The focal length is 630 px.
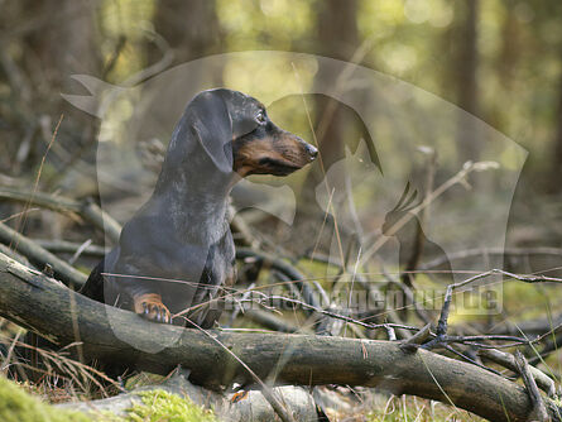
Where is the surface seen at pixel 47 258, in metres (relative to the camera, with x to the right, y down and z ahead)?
(-1.26, 0.26, 3.40)

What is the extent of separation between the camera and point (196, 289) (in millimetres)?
2502

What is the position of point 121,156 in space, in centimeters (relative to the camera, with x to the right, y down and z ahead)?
(-173, -60, 689)

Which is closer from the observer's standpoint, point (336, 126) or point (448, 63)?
point (336, 126)

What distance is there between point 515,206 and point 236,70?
4872mm

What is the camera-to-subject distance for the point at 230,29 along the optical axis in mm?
12939

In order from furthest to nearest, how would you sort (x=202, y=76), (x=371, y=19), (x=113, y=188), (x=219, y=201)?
1. (x=371, y=19)
2. (x=202, y=76)
3. (x=113, y=188)
4. (x=219, y=201)

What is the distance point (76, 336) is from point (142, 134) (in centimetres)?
417

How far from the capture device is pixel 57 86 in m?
7.32

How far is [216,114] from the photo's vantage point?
250cm

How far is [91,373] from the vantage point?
2512 millimetres

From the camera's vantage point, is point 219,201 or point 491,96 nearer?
point 219,201

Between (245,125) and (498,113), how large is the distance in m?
17.4

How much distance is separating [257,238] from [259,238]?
0.22 feet

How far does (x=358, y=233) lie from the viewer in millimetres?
3920

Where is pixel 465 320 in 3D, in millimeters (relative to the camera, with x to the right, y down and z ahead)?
(1288, 763, 4325)

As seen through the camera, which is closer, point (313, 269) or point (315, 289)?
point (315, 289)

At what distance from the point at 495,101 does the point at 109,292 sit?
19.0 m

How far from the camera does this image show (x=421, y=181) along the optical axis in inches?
211

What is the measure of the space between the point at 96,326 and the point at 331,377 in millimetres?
902

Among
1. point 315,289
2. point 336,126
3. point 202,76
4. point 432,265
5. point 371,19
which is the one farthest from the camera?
point 371,19

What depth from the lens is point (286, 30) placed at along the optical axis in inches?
544

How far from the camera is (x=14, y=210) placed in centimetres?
475
